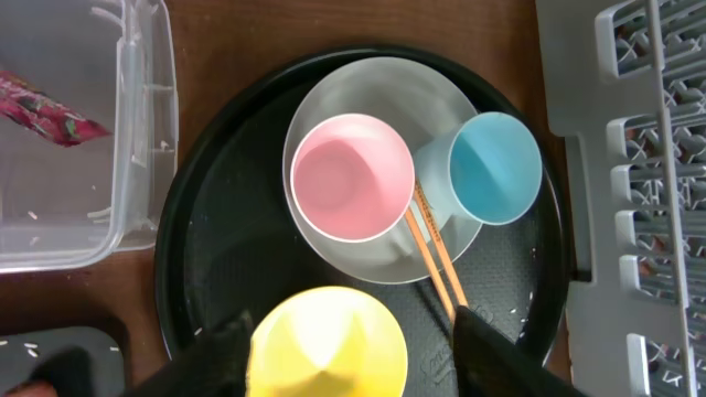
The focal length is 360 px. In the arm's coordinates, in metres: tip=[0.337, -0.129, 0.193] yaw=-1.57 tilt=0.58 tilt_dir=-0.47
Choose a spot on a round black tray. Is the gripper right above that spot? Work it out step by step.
Round black tray: at (236, 259)
Going straight down, the gripper lands at: (281, 252)
Error right in the picture: about -0.035 m
Error up in the picture: about -0.005 m
Picture right, in the arm's axes = (cos(yaw), sin(yaw)) = (cos(-1.57), sin(-1.57)) = (0.001, -1.000)
Picture up, in the arm's axes = (-sin(yaw), cos(yaw)) = (1.000, 0.001)
Move = error right * picture right + error up * picture up = -0.035 * (0.001, -1.000) + (-0.005) * (1.000, 0.001) = (-0.005, 0.035) m
Target = tip + move = (0.337, -0.129) + (-0.005, 0.035) = (0.332, -0.094) m
Distance to move = sqrt((-0.005)^2 + 0.035^2) = 0.035 m
Lined up (within 0.02 m)? 0.035 >= 0.02, so no
